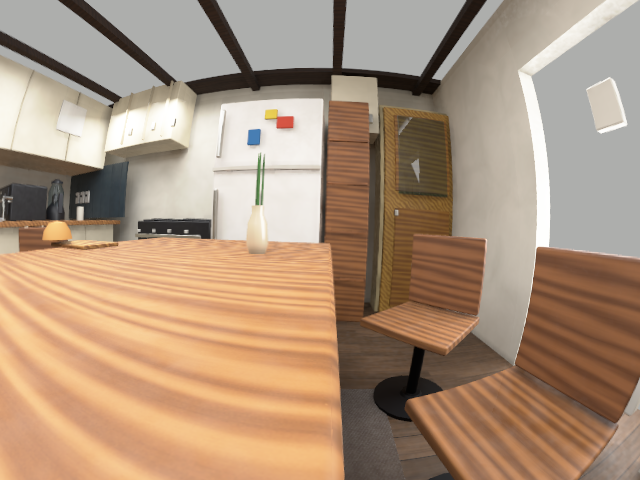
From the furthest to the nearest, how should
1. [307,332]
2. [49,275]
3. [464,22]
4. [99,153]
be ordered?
[99,153], [464,22], [49,275], [307,332]

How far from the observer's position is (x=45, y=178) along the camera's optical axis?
7.049ft

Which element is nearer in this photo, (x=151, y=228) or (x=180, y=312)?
(x=180, y=312)

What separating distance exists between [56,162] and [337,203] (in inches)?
139.74

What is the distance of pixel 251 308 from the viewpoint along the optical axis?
0.346m

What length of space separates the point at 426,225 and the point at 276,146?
1.632 metres

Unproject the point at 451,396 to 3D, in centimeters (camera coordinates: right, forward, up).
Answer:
(33.8, 50.8, -40.2)

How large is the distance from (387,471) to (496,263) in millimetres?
1630

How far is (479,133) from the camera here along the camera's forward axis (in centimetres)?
179.9

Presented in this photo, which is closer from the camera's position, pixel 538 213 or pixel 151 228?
pixel 538 213

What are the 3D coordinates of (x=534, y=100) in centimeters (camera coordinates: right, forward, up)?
(148.3, 112.6, 96.4)

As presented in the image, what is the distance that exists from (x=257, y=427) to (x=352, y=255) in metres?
2.142

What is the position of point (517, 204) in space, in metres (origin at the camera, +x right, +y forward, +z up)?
(1.362, 1.379, 0.245)

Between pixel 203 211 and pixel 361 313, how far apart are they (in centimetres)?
220.0

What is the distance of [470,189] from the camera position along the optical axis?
2.047 m

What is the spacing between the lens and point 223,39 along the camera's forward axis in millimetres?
1717

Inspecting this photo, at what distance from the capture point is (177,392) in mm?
141

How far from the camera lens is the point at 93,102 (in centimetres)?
213.3

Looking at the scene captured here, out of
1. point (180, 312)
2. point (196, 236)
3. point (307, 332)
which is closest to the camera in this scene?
point (307, 332)

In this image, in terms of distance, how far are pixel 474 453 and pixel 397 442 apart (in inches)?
26.28

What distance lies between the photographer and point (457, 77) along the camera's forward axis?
2008 millimetres

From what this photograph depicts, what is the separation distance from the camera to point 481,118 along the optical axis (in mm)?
1728

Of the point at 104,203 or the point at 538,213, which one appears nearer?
the point at 538,213
